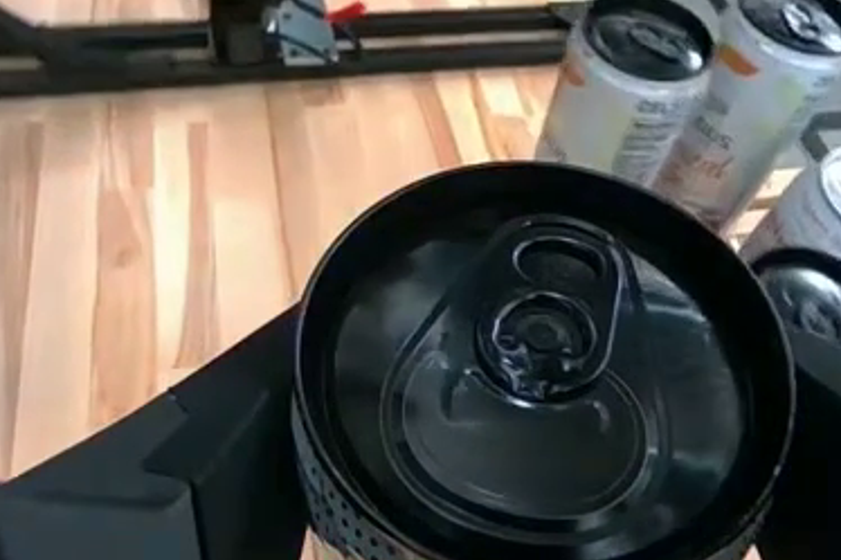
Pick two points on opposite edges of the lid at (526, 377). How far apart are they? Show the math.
Physical span ≈ 5.6 cm
Edge pixels: (300, 377), (790, 377)
Apparent span = 790 - 300 = 490 px
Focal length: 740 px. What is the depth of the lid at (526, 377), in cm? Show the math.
Distance from the camera = focal length * physical span / apparent span = 740 * 5.6 / 490 = 8.5 cm
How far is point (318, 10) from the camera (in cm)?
68.4
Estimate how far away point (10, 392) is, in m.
0.482
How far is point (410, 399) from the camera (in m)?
0.081
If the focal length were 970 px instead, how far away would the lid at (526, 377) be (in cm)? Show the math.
Distance from the camera = focal length * physical span / apparent span = 970 * 5.6 / 490 = 11.1 cm
